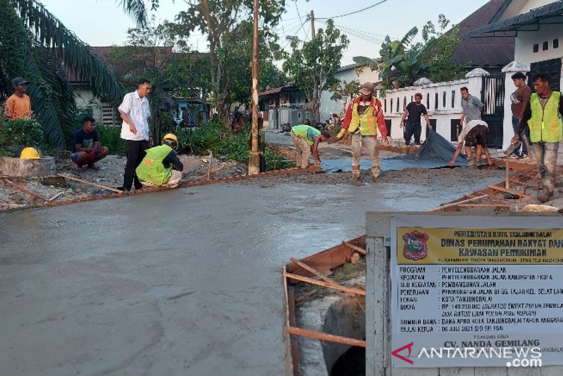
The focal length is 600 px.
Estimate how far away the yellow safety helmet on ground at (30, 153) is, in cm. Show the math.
Endpoints: (19, 156), (40, 156)
Actual size ≈ 28.0 cm
Size in the image = 40 − 19 = 21 px
Depth = focal length × actual size / size in the image = 600 × 28.0 / 21 = 800.0 cm
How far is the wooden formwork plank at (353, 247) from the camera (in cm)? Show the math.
Endpoints: (343, 242), (366, 253)
Actual size ≈ 20.8 cm
Size in the image = √((366 − 343)² + (253 − 242)²) = 25 px
Depth = focal length × actual size / size in the image = 600 × 20.8 / 25 = 499.2 cm
